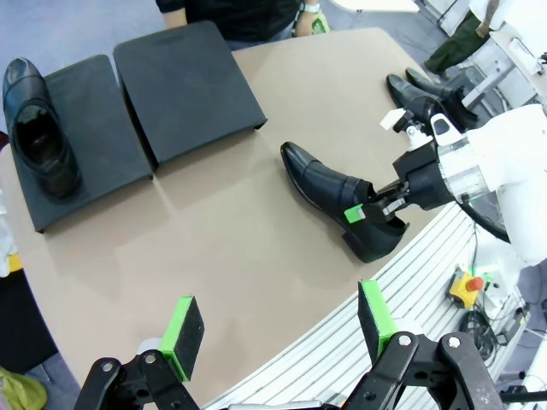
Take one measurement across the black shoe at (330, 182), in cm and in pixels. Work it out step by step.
Actual size ~ 25.3 cm
Edges: (296, 144), (391, 250)
Size in pixels = sqrt((391 - 296)**2 + (250 - 144)**2) = 142 px
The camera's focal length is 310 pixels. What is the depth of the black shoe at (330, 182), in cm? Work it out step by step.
Distance = focal length * actual size / size in pixels = 310 * 25.3 / 142 = 55.2 cm
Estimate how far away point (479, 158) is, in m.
0.312
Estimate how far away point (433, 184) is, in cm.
36.4
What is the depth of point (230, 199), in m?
0.542
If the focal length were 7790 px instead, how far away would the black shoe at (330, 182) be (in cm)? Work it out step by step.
Distance = focal length * actual size / size in pixels = 7790 * 25.3 / 142 = 1387.9 cm
